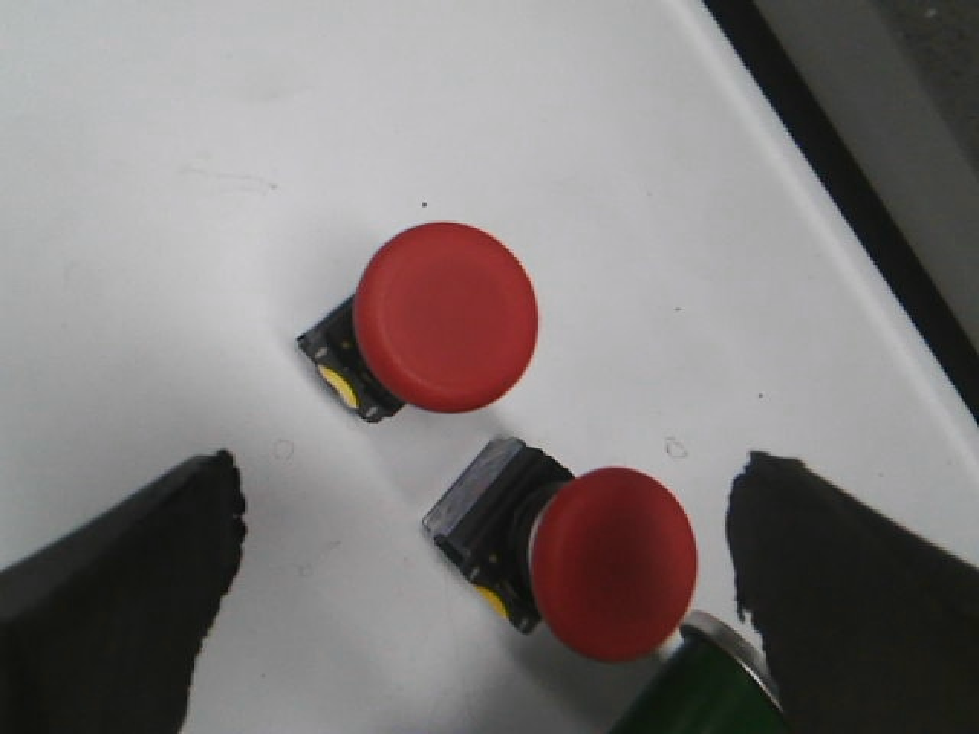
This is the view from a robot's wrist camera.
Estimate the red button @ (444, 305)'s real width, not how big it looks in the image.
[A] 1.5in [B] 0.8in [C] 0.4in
[A]
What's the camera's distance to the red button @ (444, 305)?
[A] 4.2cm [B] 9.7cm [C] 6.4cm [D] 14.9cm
[D]
